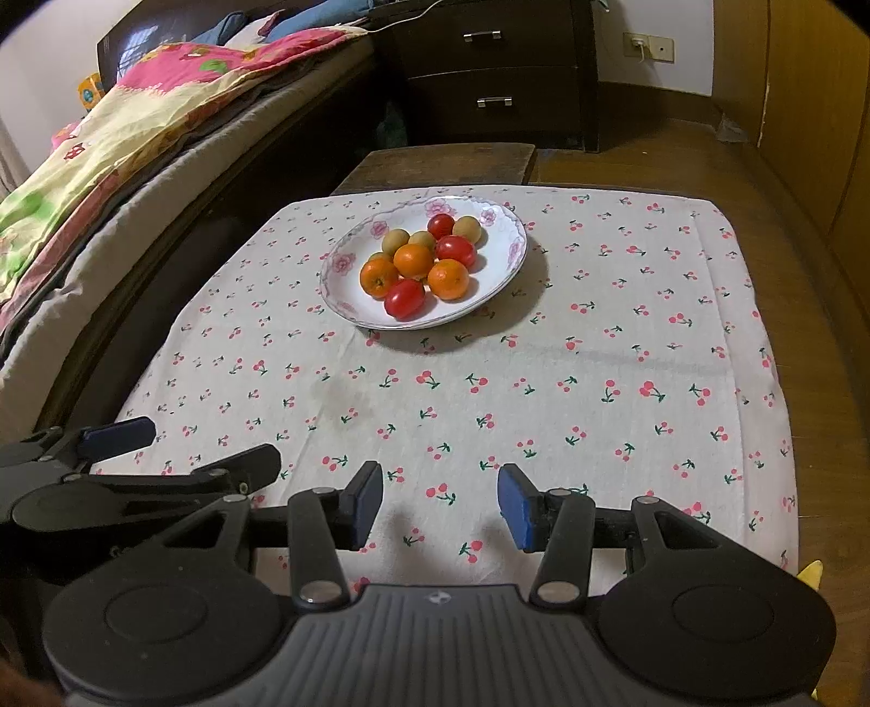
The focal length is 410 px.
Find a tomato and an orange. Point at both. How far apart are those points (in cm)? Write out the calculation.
Tomato: at (406, 295), depth ≈ 31.8 cm
Orange: at (448, 276), depth ≈ 31.7 cm
Offset in the image plane ≈ 3.7 cm
Depth offset = 31.8 − 31.7 = 0.1 cm
Straight-line distance = √(offset in the image plane² + depth offset²) = √(3.7² + 0.1²) = 3.7 cm
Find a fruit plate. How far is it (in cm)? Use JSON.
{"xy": [503, 241], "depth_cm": 34.7}
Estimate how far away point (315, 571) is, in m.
0.062
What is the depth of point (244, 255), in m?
0.472
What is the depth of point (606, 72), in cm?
98.8
